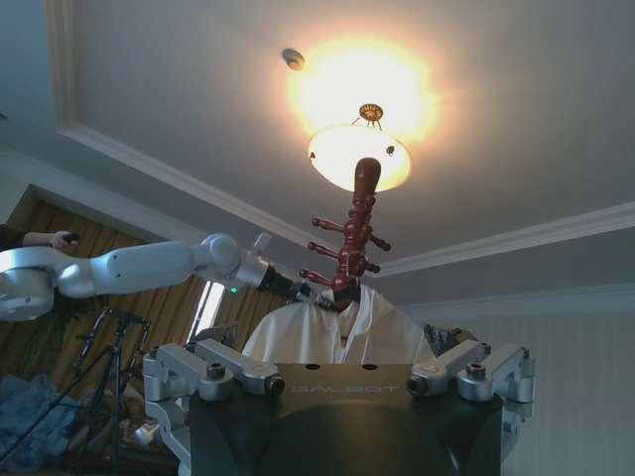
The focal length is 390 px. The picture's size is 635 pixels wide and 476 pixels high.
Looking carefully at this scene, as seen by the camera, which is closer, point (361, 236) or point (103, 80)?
point (361, 236)

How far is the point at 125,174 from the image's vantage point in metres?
3.704

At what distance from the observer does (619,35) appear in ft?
5.108

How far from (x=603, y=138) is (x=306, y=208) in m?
2.343

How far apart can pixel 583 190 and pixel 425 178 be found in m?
0.997

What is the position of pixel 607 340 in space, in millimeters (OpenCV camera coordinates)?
(2449, 825, 3193)

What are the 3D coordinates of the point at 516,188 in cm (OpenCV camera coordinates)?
(139.0, -36.0, 263.7)

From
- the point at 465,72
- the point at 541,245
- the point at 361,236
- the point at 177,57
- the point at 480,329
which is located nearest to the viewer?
the point at 361,236

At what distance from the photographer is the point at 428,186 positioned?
2.880m

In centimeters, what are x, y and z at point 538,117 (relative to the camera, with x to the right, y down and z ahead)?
(119.0, -65.6, 203.2)

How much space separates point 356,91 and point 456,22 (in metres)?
0.657

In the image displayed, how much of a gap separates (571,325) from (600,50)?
2.677 meters

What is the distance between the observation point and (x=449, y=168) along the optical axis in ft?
8.580

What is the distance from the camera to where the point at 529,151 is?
2.279 metres

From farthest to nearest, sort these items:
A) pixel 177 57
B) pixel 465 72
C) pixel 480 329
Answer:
pixel 480 329, pixel 177 57, pixel 465 72

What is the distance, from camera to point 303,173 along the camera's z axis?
3162 millimetres

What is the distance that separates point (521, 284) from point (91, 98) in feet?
13.347

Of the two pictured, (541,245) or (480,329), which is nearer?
(541,245)

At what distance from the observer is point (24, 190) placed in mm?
3860

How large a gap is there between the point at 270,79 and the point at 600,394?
3464 mm

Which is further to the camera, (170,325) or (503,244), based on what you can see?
(170,325)

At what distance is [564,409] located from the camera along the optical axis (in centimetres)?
326.5

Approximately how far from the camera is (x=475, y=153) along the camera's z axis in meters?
2.416
